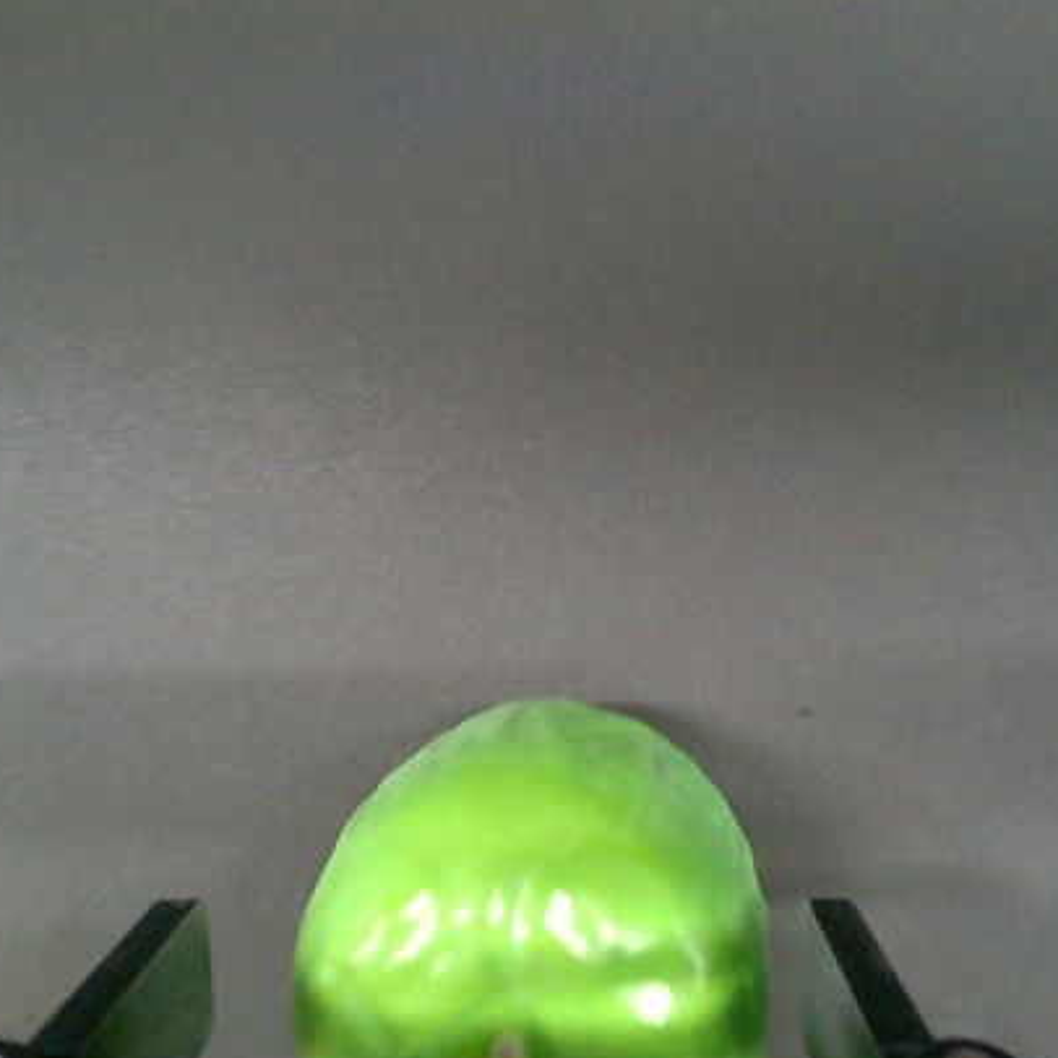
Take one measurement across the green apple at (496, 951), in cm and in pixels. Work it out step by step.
True size ≈ 6.3 cm
Opposite edges: (298, 951), (764, 951)
Size in the image = 764 − 298 = 466 px
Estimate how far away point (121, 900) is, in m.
0.194
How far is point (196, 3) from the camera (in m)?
0.192
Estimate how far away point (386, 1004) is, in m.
0.126
